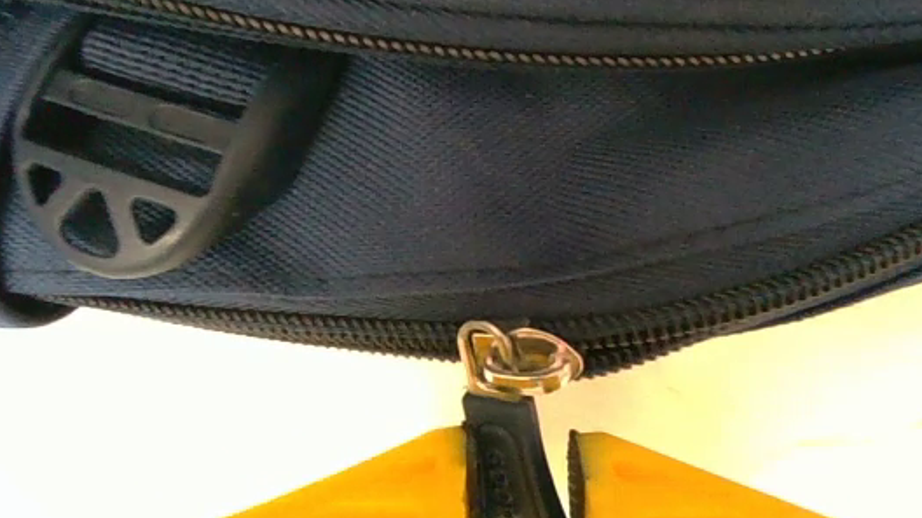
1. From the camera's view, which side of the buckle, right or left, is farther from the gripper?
left
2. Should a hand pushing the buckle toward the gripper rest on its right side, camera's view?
no
